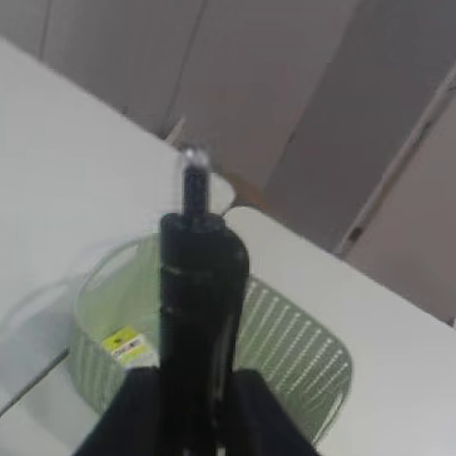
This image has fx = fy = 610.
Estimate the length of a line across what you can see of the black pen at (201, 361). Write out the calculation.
Physical span ≈ 1.4 cm
Opposite edges: (160, 361), (234, 362)
Span in the image = √((234 - 160)² + (362 - 361)²) = 74 px
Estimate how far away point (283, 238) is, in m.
0.74
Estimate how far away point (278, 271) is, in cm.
69.2
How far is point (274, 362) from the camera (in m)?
0.56
